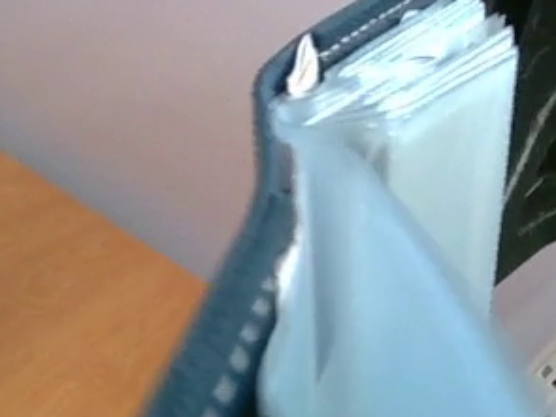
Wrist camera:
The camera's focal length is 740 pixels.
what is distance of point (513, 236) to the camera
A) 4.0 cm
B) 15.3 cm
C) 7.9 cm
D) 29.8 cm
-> B
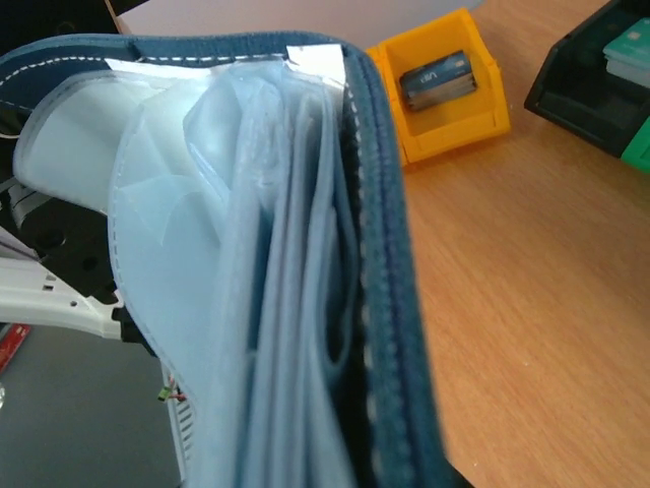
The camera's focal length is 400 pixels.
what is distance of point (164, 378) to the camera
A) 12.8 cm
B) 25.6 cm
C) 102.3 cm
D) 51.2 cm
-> D
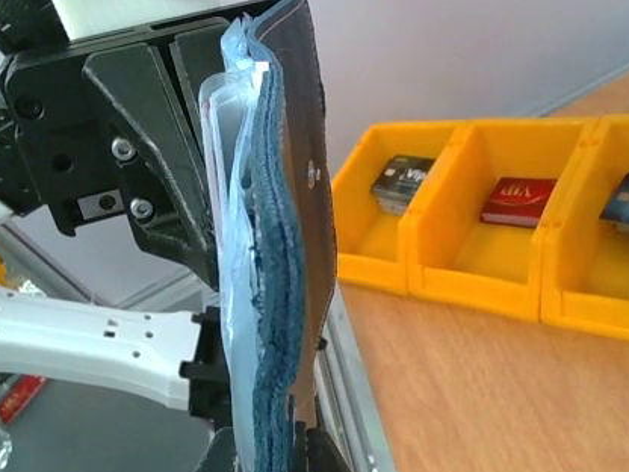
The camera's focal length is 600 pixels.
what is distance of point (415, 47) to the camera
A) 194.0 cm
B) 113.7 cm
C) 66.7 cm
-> C
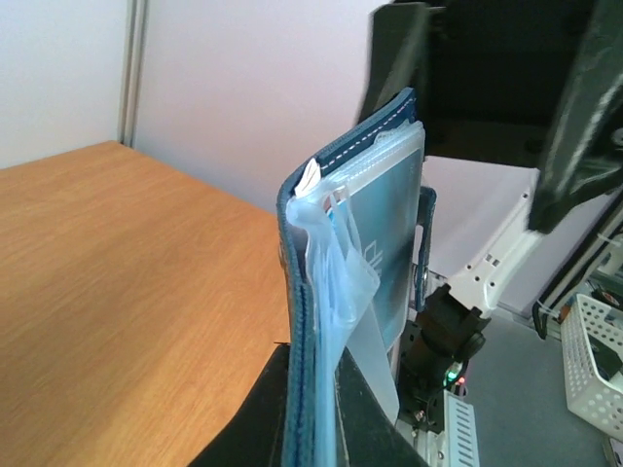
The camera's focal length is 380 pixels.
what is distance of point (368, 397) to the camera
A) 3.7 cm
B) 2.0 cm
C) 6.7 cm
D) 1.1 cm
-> C
